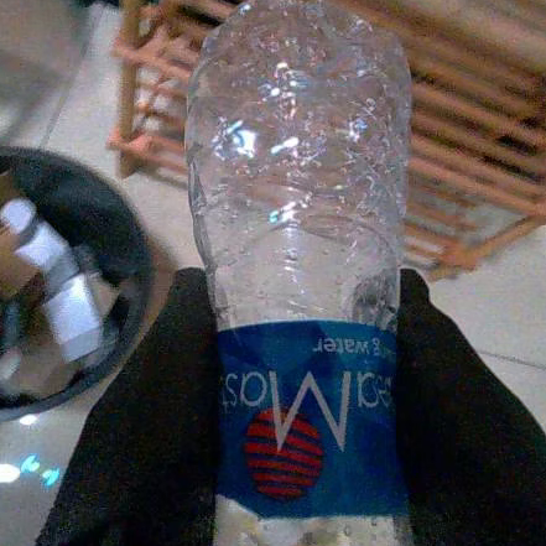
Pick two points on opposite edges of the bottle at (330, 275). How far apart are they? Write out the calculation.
Actual span ~ 3.0 cm
Endpoints: (207, 275), (398, 275)
Apparent span = 398 - 207 = 191 px
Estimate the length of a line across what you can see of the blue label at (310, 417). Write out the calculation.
Actual span ~ 2.4 cm
Endpoints: (308, 321), (313, 515)
Apparent span = sqrt((313 - 308)**2 + (515 - 321)**2) = 194 px
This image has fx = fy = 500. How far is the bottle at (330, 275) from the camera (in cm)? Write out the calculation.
Distance from the camera = focal length * actual span / apparent span = 500 * 3.0 / 191 = 7.9 cm
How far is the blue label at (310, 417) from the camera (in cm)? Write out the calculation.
Distance from the camera = focal length * actual span / apparent span = 500 * 2.4 / 194 = 6.2 cm
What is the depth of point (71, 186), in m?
0.533
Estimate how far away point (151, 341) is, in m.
0.069
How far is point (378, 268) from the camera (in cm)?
7.6
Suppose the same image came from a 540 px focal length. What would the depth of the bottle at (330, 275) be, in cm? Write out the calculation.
Distance from the camera = focal length * actual span / apparent span = 540 * 3.0 / 191 = 8.5 cm
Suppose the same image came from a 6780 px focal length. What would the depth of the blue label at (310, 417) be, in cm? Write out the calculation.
Distance from the camera = focal length * actual span / apparent span = 6780 * 2.4 / 194 = 83.9 cm
